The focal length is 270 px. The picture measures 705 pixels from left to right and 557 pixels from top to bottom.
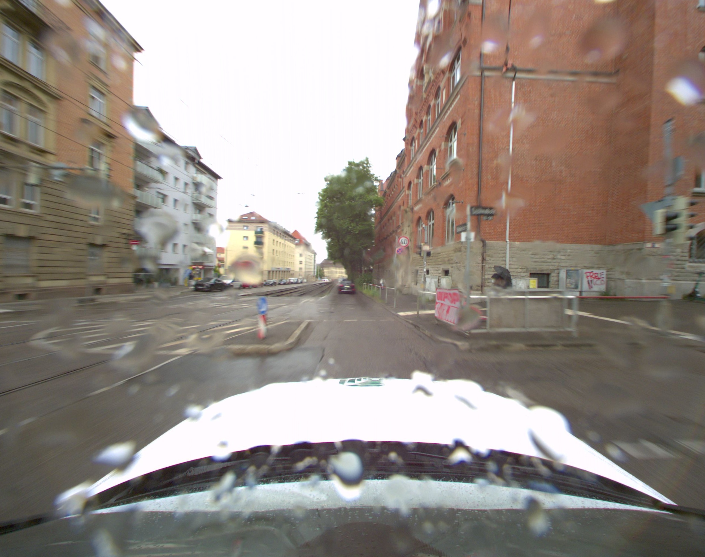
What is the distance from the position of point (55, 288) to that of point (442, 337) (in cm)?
2256

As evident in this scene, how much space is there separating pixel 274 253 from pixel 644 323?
77291 mm

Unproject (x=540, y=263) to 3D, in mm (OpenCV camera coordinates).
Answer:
(9608, -740, 13781)

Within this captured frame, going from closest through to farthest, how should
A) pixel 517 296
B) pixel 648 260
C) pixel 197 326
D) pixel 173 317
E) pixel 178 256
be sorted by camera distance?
pixel 517 296, pixel 197 326, pixel 173 317, pixel 648 260, pixel 178 256

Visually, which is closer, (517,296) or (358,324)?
(517,296)

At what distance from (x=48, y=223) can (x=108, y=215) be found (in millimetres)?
4217

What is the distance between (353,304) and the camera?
15.9 m

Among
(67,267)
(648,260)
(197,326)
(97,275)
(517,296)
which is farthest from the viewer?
(97,275)

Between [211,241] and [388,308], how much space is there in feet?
116

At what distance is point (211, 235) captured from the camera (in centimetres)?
4360

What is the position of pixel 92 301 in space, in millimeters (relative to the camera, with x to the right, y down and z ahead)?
(-15227, 1313, 16376)

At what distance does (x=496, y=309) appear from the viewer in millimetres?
6245

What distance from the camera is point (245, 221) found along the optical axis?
230ft

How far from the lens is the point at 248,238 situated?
2789 inches

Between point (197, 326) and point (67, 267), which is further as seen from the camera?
point (67, 267)

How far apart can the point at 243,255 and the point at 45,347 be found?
226 ft

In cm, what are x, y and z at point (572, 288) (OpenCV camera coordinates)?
(1092, 49, 1336)

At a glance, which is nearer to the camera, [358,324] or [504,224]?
[358,324]

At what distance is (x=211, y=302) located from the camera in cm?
1664

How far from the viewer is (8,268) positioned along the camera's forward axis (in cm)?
1482

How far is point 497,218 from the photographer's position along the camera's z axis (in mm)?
13751

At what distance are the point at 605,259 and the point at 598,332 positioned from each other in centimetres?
1023

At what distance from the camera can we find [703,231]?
1246 cm
